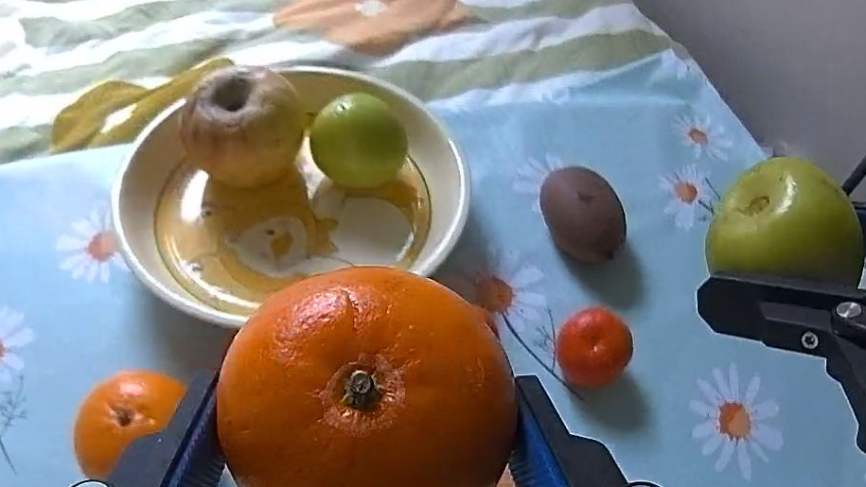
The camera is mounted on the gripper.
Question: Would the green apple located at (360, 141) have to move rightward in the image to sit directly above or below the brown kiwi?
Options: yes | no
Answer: yes

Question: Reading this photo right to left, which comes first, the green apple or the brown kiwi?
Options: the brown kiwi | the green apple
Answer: the brown kiwi

